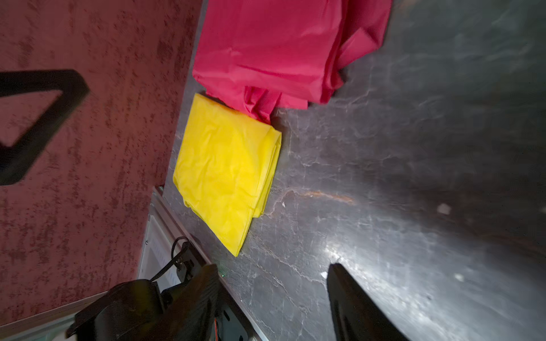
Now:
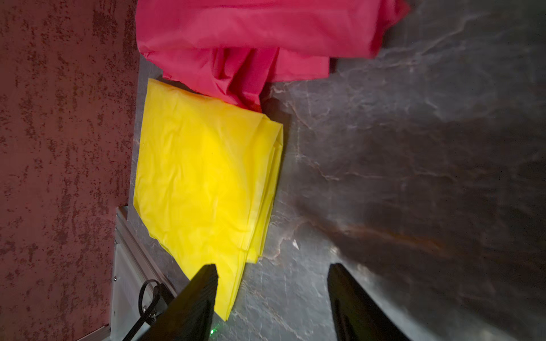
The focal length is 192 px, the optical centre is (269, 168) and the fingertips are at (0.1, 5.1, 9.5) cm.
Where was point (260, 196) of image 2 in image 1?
[265, 175]
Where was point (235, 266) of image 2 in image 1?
[246, 218]
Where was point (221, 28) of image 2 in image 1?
[250, 78]
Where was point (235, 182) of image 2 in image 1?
[250, 165]
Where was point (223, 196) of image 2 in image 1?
[242, 174]
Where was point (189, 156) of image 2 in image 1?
[221, 148]
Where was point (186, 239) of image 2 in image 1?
[213, 203]
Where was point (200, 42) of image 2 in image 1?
[238, 81]
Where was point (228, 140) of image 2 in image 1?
[249, 139]
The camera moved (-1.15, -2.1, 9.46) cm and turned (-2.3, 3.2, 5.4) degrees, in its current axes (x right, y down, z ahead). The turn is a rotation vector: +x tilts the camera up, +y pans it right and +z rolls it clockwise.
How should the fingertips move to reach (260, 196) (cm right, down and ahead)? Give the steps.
Same point in image 1: (265, 175)
Lens distortion: small
Without the rotation = (265, 175) rotated by (2.3, -3.2, -5.4) degrees = (255, 168)
Parallax in y = 168 - 196 = -28 px
Pixels from centre = 168 - 168 = 0 px
Depth = (focal length × move down - pixels from centre × move ahead) / parallax = (192 × (-2.1) - 0 × 9.46) / (-28) = (-403.2 - 0) / (-28) = -403.2 / (-28) = 14.4 cm
Right of the camera = (x - centre x) × depth / focal length = (260 - 269) × 14.4 / 192 = -0.7 cm
Down from the camera = (y - centre y) × depth / focal length = (196 - 168) × 14.4 / 192 = 2.1 cm
Offset = (right, down, depth) - fingertips = (-0.7, 2.1, 14.4) - (0.1, 5.1, 9.5) = (-0.8, -3.0, 4.9) cm
Between the fingers? no
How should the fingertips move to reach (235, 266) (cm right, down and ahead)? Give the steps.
Same point in image 1: (246, 218)
Lens distortion: small
Without the rotation = (246, 218) rotated by (2.3, -3.2, -5.4) degrees = (240, 213)
Parallax in y = 213 - 266 = -53 px
Pixels from centre = 213 - 168 = 45 px
Depth = (focal length × move down - pixels from centre × move ahead) / parallax = (192 × (-2.1) - 45 × 9.46) / (-53) = (-403.2 - 425.7) / (-53) = -828.9 / (-53) = 15.6 cm
Right of the camera ≈ -2.7 cm
Down from the camera ≈ 7.4 cm
Offset = (right, down, depth) - fingertips = (-2.7, 7.4, 15.6) - (0.1, 5.1, 9.5) = (-2.8, 2.3, 6.1) cm
Between the fingers? no
